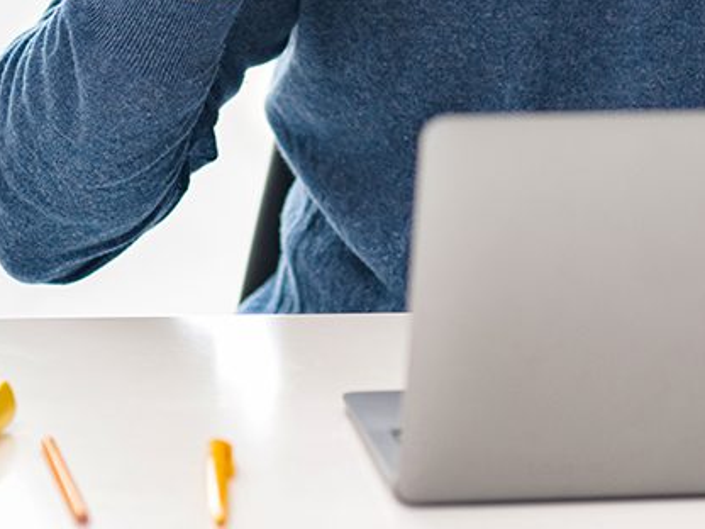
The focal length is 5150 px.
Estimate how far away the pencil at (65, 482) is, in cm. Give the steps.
Edge pixels: (43, 436), (85, 528)
Actual size parallel to the image plane ≈ 4.2 cm
Size in pixels = √((85 - 43)² + (528 - 436)²) = 101 px
Depth = focal length · actual size / size in pixels = 5150 · 4.2 / 101 = 214.2 cm
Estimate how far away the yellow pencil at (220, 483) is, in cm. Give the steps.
Edge pixels: (220, 437), (220, 528)
Actual size parallel to the image plane ≈ 3.8 cm
Size in pixels = 528 - 437 = 91 px
Depth = focal length · actual size / size in pixels = 5150 · 3.8 / 91 = 215.1 cm
